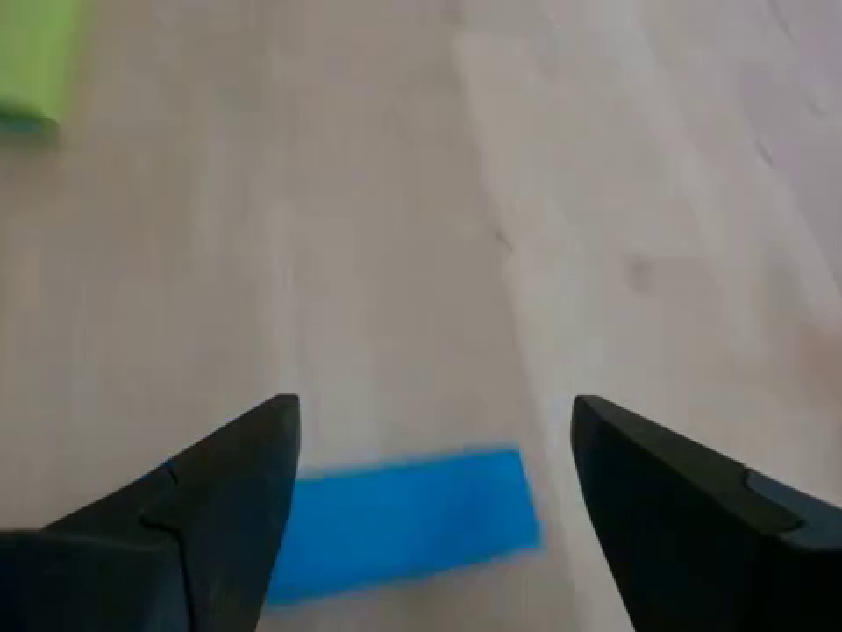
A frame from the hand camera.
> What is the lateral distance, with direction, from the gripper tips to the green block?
10.6 centimeters left
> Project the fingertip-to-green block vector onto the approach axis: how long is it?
roughly 6.7 centimeters
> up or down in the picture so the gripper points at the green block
up
